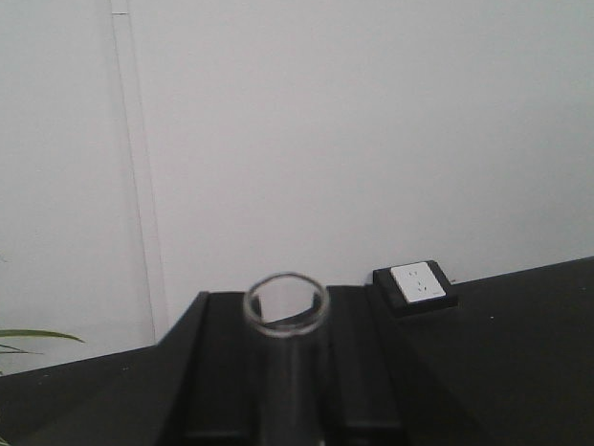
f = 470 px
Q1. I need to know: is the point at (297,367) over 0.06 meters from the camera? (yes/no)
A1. yes

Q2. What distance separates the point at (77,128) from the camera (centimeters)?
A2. about 72.8 centimeters

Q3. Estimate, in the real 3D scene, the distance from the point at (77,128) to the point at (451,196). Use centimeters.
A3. about 72.5 centimeters

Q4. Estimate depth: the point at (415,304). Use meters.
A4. about 0.932 meters

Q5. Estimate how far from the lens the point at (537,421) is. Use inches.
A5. about 25.5 inches

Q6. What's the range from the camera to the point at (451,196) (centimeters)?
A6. about 100.4 centimeters

